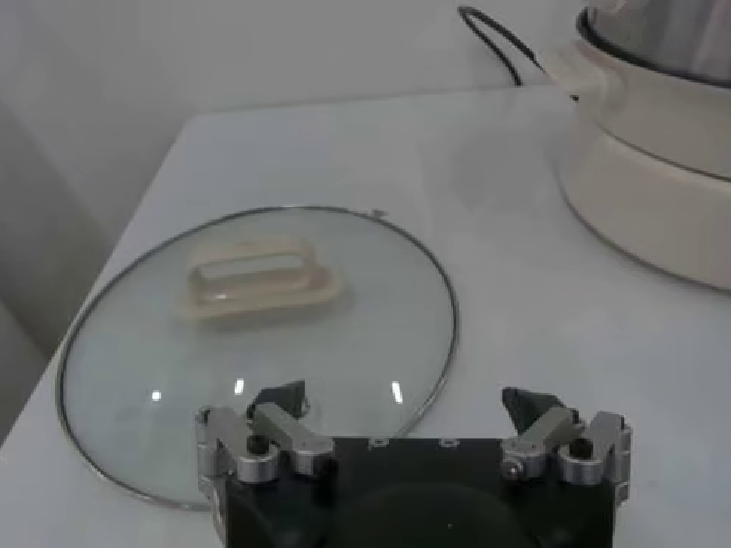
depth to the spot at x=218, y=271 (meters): 0.329
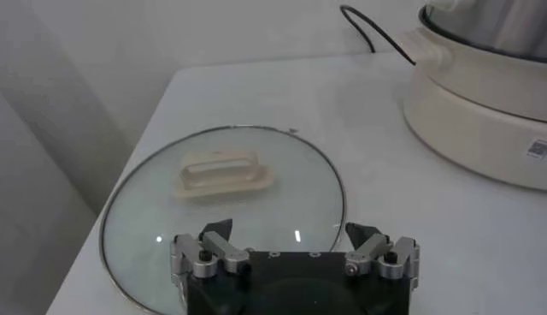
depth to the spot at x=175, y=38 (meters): 0.593
